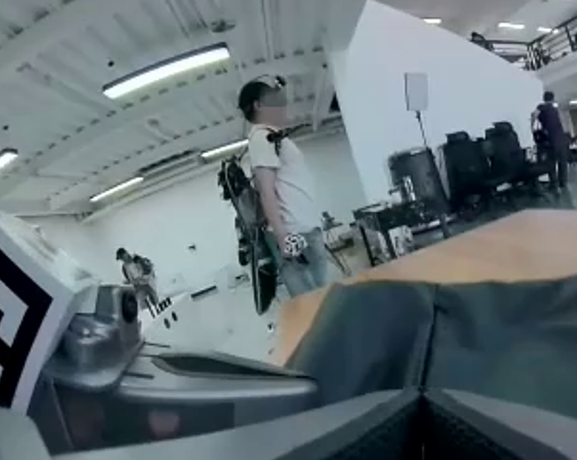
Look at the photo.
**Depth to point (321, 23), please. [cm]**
Approximately 297 cm

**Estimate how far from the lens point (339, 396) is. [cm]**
Approximately 27 cm

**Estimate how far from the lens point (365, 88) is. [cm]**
Approximately 345 cm

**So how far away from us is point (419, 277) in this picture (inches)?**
Approximately 27 in

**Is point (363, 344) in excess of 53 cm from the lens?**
No

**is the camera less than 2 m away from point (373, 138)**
No

